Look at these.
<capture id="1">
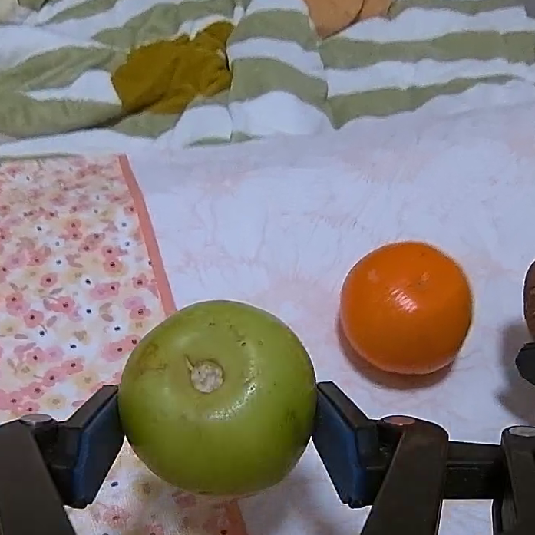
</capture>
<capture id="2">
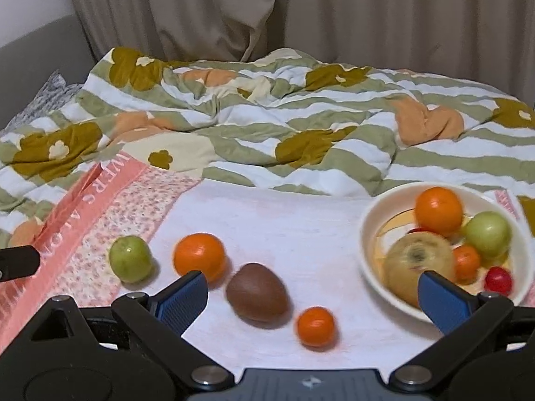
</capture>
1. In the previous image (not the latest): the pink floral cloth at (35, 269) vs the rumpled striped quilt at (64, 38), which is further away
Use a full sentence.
Out of the pink floral cloth at (35, 269) and the rumpled striped quilt at (64, 38), the one further from the camera is the rumpled striped quilt.
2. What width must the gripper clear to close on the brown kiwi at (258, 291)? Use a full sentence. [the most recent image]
A grasp on the brown kiwi at (258, 291) requires a jaw opening of about 6.0 cm.
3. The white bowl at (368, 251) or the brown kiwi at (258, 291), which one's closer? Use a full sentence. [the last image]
Between the brown kiwi at (258, 291) and the white bowl at (368, 251), the lens is nearest to the brown kiwi.
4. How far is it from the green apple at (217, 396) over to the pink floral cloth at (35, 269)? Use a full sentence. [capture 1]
The distance from the green apple at (217, 396) to the pink floral cloth at (35, 269) is 17.3 cm.
